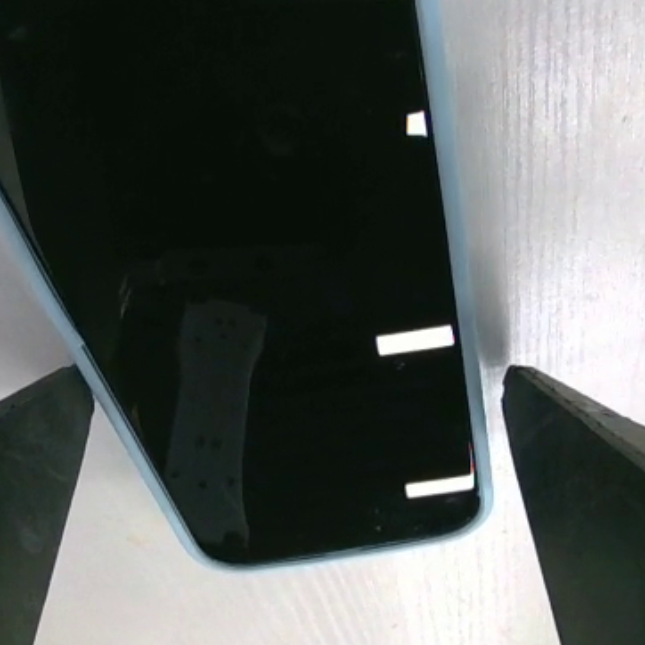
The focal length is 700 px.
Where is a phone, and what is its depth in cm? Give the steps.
Pixel: (211, 200)
Edge pixels: (13, 238), (455, 185)
Apparent size = √((455 - 13)² + (238 - 185)²) = 445 px
True size ≈ 7.2 cm
Distance from the camera = focal length · true size / apparent size = 700 · 7.2 / 445 = 11.3 cm
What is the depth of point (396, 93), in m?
0.102
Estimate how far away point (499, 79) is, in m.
0.111
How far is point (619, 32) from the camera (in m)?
0.108
